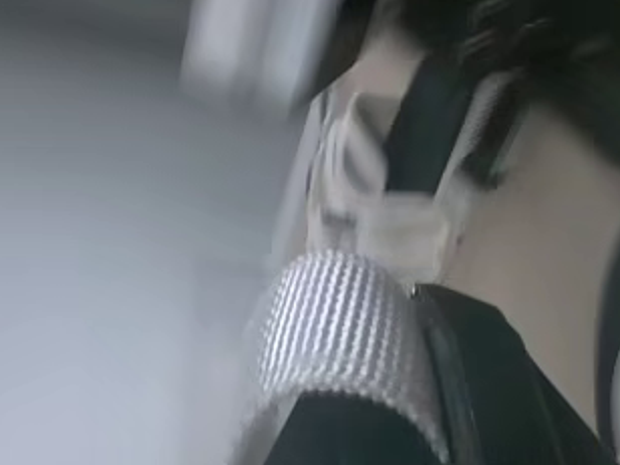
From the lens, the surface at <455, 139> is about 20.0 cm away.
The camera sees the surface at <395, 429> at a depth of 6.1 cm.
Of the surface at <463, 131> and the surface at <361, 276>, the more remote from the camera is the surface at <463, 131>.
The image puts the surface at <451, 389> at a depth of 6.7 cm.
